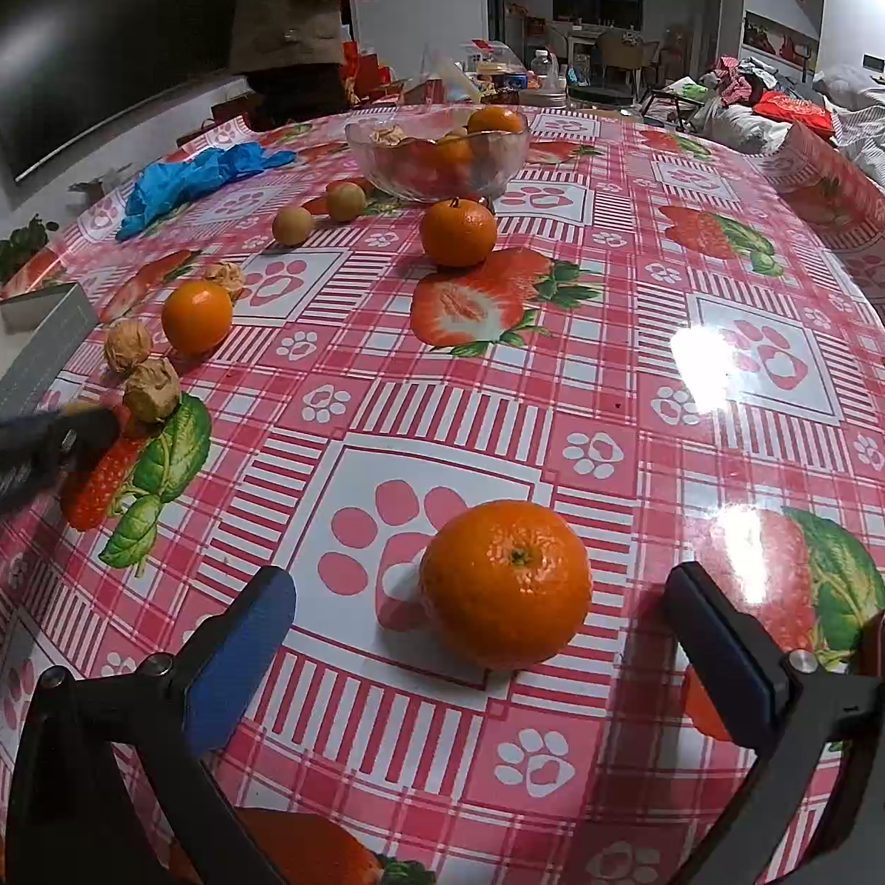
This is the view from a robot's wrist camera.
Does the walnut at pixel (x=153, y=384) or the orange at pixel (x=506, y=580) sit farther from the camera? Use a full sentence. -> Between the orange at pixel (x=506, y=580) and the walnut at pixel (x=153, y=384), the one that lies farther from the camera is the walnut.
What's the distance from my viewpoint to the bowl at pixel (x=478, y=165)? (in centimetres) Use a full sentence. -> The camera sees the bowl at pixel (x=478, y=165) at a depth of 22.9 centimetres.
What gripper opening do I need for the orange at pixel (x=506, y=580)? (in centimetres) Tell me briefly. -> The orange at pixel (x=506, y=580) is roughly 3.6 centimetres across.
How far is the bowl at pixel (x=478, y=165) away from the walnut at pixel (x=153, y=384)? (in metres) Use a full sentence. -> The segment joining the bowl at pixel (x=478, y=165) and the walnut at pixel (x=153, y=384) has a length of 0.215 metres.
